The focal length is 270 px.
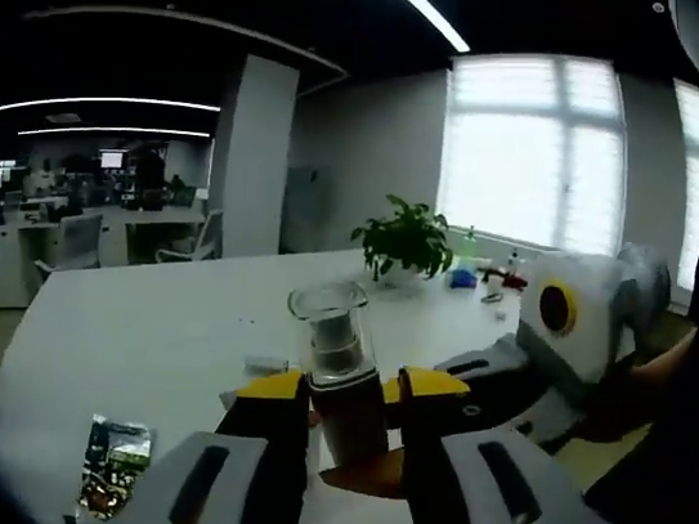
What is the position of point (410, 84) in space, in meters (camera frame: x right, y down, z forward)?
(0.678, -1.984, 2.539)

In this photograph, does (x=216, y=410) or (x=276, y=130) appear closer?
(x=216, y=410)

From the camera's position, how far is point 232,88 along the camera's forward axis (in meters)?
2.586

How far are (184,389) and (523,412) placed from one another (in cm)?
49.7

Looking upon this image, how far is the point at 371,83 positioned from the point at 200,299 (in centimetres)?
328.2

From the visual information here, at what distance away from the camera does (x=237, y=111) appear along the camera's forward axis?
2.518 m

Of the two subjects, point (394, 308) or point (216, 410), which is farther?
point (394, 308)

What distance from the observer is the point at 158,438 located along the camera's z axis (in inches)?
10.34

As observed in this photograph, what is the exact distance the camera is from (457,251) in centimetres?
228.1

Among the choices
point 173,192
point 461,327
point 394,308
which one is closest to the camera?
point 461,327

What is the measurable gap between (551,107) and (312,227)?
10.669 feet

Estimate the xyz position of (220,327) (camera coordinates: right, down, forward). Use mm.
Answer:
(-321, 168, 616)

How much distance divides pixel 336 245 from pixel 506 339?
132.13 inches

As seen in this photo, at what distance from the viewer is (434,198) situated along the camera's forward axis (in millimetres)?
2528

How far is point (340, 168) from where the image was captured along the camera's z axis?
3.345 meters

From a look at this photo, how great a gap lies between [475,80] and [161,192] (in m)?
3.881

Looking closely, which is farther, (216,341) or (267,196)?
(267,196)

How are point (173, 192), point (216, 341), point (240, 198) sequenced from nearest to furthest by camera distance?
point (216, 341) < point (240, 198) < point (173, 192)

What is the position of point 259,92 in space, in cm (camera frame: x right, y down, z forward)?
(-106.4, -195.6, 260.1)

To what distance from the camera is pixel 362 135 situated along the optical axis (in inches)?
121.10

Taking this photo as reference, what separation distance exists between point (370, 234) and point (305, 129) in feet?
11.090

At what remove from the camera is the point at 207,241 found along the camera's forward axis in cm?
188.7

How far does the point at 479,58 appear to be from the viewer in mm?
1945
